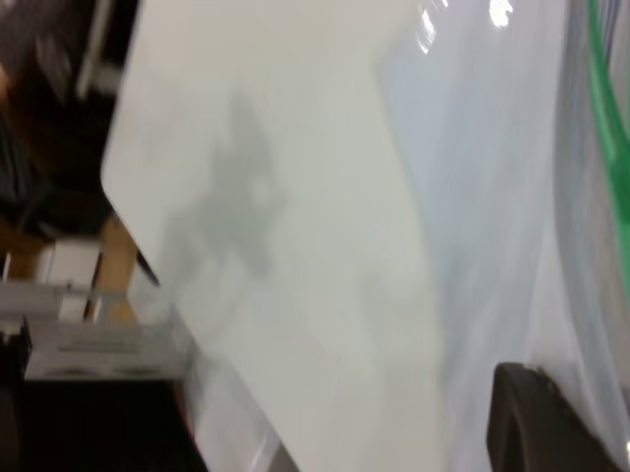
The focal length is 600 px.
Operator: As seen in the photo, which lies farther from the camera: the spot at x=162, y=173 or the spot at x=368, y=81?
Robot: the spot at x=162, y=173
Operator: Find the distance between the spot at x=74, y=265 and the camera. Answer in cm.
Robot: 325.3 cm
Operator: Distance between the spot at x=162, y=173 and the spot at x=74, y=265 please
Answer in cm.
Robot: 284.0 cm
